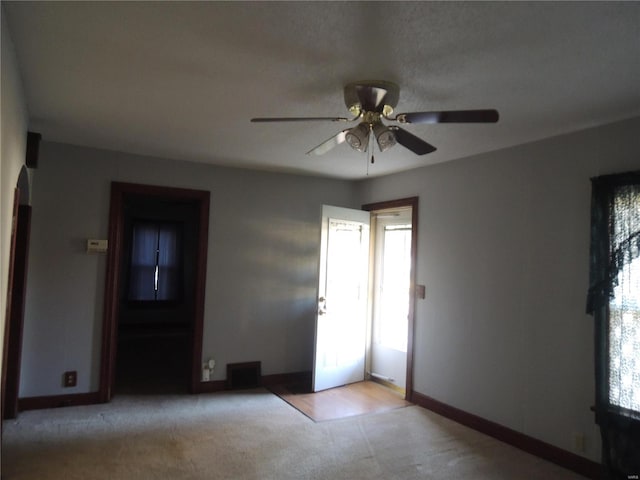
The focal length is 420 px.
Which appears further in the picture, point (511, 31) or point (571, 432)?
point (571, 432)

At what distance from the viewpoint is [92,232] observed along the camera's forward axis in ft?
13.1

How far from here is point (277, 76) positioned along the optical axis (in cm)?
225

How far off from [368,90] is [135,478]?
273 centimetres

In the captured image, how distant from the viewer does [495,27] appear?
1.74 metres

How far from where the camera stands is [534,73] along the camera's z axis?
214 centimetres

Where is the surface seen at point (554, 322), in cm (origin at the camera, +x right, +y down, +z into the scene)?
(171, 60, 307)

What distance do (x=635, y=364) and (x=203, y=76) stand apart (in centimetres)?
308

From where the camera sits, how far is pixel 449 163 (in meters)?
4.04

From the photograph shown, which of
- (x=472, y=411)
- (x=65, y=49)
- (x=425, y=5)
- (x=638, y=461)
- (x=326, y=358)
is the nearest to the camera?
(x=425, y=5)

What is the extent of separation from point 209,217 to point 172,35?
275 centimetres

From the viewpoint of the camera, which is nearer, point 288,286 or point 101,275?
point 101,275

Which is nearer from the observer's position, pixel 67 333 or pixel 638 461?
pixel 638 461

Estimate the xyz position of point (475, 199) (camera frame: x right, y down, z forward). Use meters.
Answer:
(1.39, -0.36, 3.77)

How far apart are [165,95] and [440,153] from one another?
2353mm

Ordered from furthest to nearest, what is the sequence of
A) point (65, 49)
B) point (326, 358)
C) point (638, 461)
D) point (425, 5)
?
1. point (326, 358)
2. point (638, 461)
3. point (65, 49)
4. point (425, 5)

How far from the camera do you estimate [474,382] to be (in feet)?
12.0

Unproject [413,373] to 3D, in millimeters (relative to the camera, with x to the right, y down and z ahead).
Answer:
(947, 1352, 4270)

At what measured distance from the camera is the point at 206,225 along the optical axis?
448 cm

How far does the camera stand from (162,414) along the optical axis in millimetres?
3730

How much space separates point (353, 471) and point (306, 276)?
2501 millimetres

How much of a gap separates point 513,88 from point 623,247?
1270 mm

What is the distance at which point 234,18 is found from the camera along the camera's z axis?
1.74 meters
